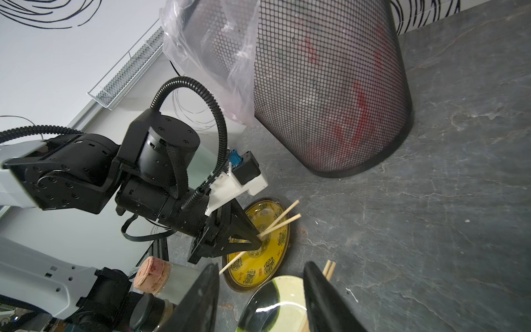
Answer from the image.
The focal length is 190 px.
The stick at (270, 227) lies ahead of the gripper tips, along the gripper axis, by 16 centimeters.
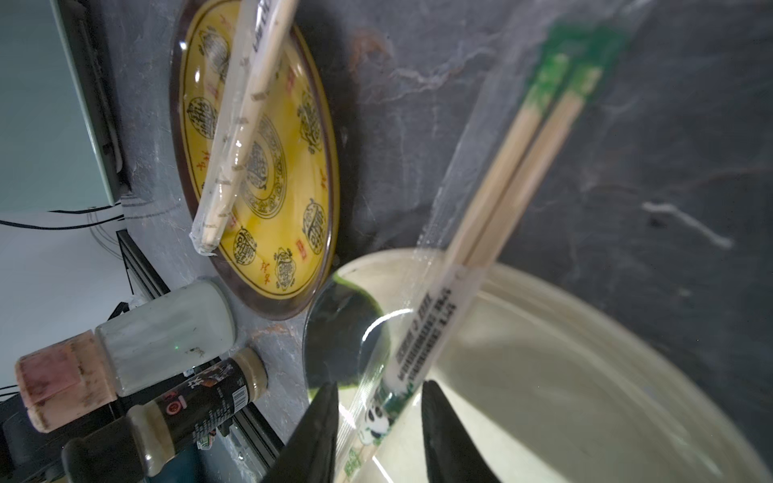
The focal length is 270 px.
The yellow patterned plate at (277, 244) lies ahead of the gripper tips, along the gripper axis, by 7 centimeters.
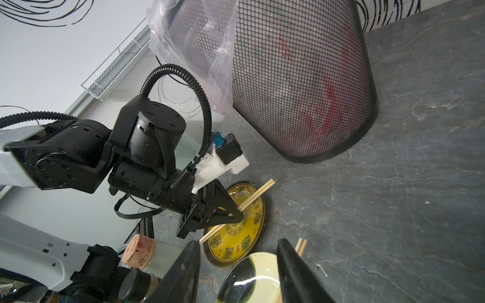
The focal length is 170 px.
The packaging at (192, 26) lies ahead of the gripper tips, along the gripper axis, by 12 centimeters.
